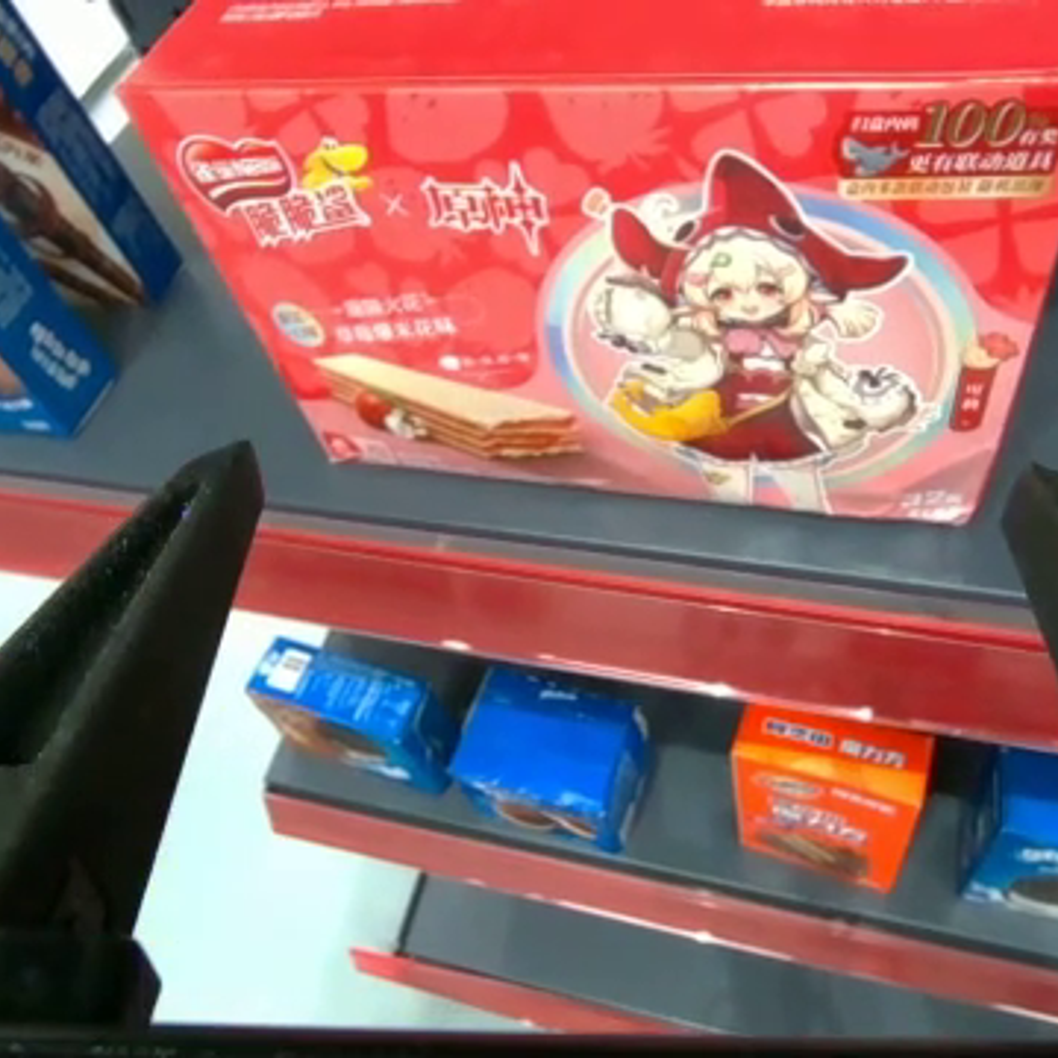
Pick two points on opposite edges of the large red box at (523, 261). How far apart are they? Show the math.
Physical size: about 22.4 cm
Opposite edges: (216, 261), (1053, 261)
Size in the image = 1053 - 216 = 837 px
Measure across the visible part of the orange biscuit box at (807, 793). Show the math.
Physical size: about 10.3 cm
Opposite edges: (733, 778), (917, 815)
Size in the image = sqrt((917 - 733)^2 + (815 - 778)^2) = 188 px
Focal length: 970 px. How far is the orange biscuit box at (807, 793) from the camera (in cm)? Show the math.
Distance = focal length * physical size / size in the image = 970 * 10.3 / 188 = 53.1 cm
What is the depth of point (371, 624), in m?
0.362
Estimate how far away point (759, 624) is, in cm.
30.5
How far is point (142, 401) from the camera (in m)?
0.401
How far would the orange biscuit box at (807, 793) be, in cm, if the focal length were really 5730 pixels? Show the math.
Distance = focal length * physical size / size in the image = 5730 * 10.3 / 188 = 313.9 cm
